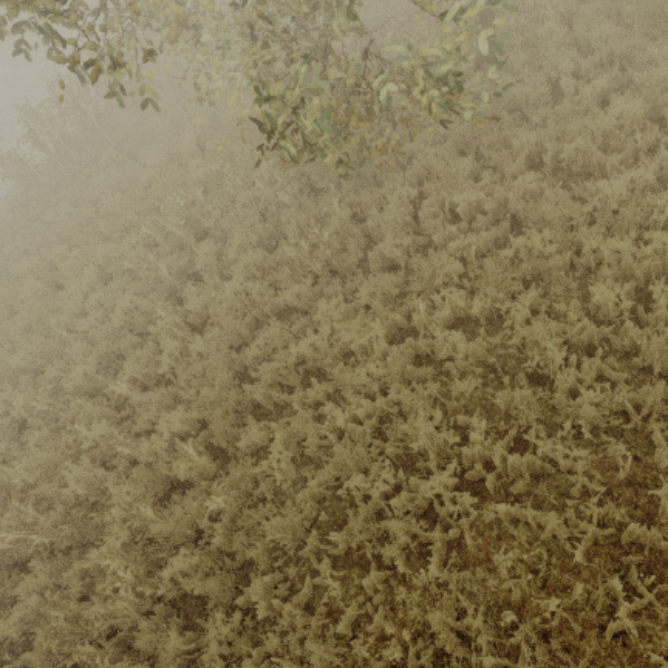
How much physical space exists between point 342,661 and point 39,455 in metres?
5.25

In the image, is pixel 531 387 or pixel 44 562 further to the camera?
pixel 44 562

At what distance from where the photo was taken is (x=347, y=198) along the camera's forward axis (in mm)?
8526

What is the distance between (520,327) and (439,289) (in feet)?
5.06

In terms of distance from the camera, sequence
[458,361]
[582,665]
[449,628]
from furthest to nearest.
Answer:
[458,361], [449,628], [582,665]

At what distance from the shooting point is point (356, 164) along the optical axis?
8224 mm

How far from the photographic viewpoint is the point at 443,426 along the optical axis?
17.9ft

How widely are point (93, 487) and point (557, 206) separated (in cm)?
738

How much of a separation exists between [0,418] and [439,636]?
8.45m

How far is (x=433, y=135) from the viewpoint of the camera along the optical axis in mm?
8497

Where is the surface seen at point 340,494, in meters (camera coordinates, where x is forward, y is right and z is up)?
(5.52, 0.10, -1.78)

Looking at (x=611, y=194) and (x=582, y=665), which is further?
(x=611, y=194)

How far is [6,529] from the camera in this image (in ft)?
23.4

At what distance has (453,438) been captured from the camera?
5.17 m

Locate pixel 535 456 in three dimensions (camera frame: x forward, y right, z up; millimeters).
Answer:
(4666, 1962, -1187)

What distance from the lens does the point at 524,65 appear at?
8.26 m

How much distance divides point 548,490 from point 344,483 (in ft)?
7.52

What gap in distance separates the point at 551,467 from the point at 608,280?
7.32 feet

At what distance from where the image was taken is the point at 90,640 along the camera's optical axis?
6222mm

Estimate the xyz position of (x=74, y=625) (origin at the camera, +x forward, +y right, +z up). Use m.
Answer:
(5.89, -2.94, -3.33)

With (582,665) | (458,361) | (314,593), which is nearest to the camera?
(582,665)

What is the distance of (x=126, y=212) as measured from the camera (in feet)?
36.7

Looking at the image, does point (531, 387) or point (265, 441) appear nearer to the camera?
point (531, 387)
